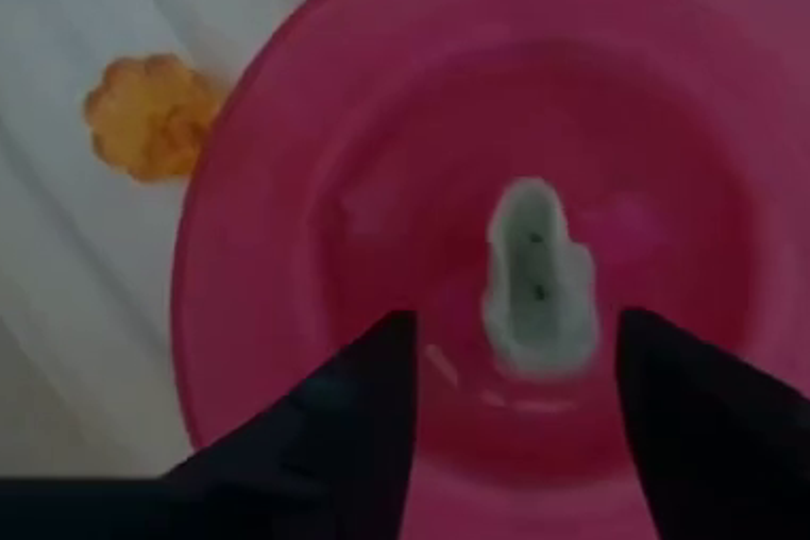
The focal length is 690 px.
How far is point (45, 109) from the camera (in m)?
0.13
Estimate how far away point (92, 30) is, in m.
0.13
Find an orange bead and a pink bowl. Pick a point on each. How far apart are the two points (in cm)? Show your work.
Orange bead: at (152, 107), depth ~ 13.0 cm
Pink bowl: at (609, 39), depth ~ 13.6 cm
Gap across the image ~ 8.9 cm
Depth gap = 13.6 - 13.0 = 0.6 cm
Total distance = sqrt(gap across the image**2 + depth gap**2) = sqrt(8.9**2 + 0.6**2) = 8.9 cm
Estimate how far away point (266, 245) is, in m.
0.14
